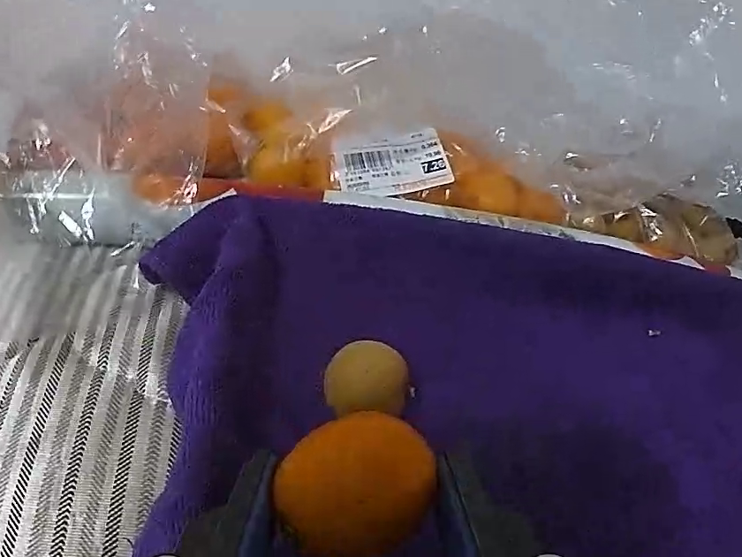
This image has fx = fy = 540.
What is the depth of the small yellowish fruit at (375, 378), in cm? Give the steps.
Real size ≈ 2.6 cm
Edges: (323, 379), (409, 378)
Size in the image = √((409 − 323)² + (379 − 378)²) = 86 px
Distance from the camera = focal length × real size / size in the image = 540 × 2.6 / 86 = 16.3 cm
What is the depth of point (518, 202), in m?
0.270
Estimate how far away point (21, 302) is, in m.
0.192
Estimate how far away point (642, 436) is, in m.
0.193
